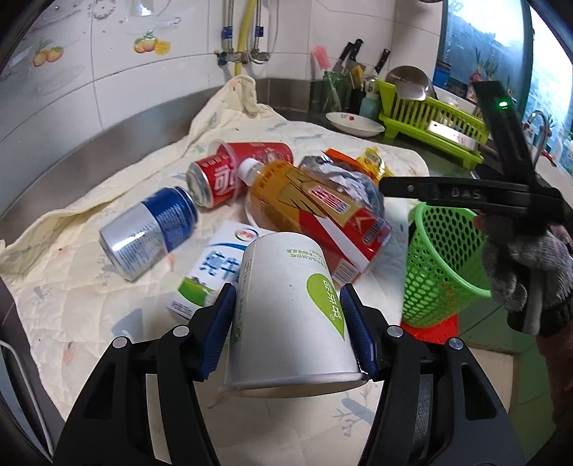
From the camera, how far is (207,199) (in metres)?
0.26

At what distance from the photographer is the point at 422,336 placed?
1.437 feet

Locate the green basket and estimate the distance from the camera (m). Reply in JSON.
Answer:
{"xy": [441, 265], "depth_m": 0.294}

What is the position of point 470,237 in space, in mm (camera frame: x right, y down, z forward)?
(464, 15, 422)

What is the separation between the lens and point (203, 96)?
472 mm

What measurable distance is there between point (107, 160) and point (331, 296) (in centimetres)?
44.5

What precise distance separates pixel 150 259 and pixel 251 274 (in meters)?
0.16

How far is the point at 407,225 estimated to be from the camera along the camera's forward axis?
298 millimetres

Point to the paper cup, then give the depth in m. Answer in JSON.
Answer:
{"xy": [286, 308], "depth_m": 0.086}

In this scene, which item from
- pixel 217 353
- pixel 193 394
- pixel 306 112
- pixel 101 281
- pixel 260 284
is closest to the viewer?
pixel 193 394

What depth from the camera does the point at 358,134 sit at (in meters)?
0.56

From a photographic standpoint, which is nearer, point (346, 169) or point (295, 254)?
point (295, 254)

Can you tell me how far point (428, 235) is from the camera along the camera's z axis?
49.0cm

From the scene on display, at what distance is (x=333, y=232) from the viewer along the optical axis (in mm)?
181

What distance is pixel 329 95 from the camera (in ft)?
2.33

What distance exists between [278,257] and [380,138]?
2.047 feet

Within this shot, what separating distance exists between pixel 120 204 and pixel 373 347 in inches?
15.40

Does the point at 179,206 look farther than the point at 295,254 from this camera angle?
Yes

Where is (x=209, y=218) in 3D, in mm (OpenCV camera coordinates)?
(-104, -18, 278)
